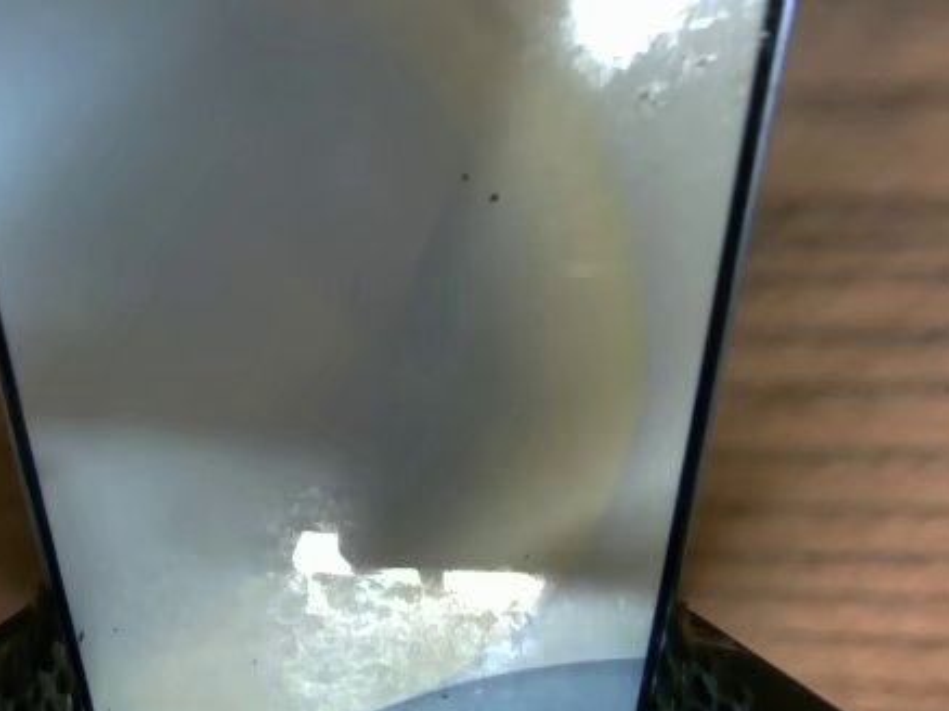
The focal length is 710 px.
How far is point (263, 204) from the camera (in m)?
0.072
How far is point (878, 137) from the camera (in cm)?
7.1
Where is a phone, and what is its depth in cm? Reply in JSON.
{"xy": [358, 220], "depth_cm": 7.3}
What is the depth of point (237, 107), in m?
0.069
